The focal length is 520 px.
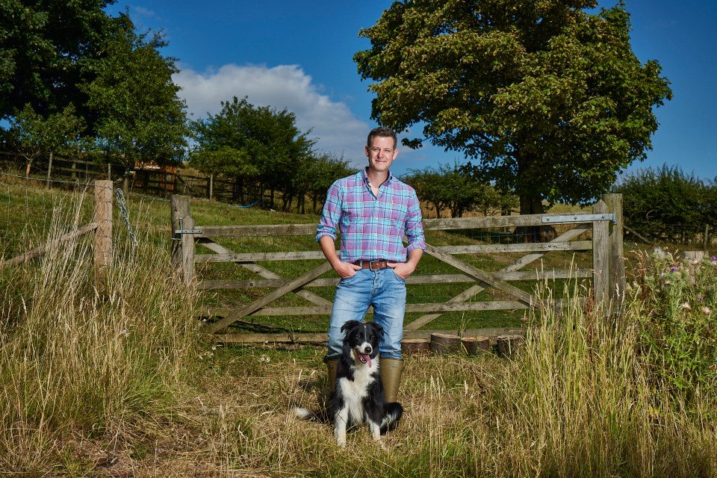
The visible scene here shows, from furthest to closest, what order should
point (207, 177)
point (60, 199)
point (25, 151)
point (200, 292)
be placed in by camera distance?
1. point (207, 177)
2. point (25, 151)
3. point (200, 292)
4. point (60, 199)

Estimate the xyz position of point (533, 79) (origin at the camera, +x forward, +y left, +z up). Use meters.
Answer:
(17.08, -5.74, 5.22)

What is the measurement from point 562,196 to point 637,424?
18.3 metres

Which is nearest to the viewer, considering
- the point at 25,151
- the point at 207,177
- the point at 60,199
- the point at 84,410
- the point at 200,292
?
the point at 84,410

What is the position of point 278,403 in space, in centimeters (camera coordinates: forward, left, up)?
(443, 68, -140)

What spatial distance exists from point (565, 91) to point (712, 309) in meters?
14.9

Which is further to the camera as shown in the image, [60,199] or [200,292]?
[200,292]

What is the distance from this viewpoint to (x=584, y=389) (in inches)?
142

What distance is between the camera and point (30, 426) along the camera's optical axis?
352cm

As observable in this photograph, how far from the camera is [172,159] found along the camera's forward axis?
26.9 meters

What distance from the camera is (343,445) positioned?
143 inches

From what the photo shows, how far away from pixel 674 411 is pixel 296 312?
14.4ft

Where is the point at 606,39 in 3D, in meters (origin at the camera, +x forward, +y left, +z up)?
(19.59, -9.31, 7.48)

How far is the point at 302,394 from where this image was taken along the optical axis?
479cm

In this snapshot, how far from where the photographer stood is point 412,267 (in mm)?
3936

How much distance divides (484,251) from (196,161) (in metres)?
29.3

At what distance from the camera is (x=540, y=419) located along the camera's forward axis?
11.5 ft

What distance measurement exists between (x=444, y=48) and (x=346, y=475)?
17.3 meters

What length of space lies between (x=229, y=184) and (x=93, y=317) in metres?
32.0

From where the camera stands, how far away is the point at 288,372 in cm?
560

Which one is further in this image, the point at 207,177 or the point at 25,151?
the point at 207,177

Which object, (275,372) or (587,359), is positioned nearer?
(587,359)

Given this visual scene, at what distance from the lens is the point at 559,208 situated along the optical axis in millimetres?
49188
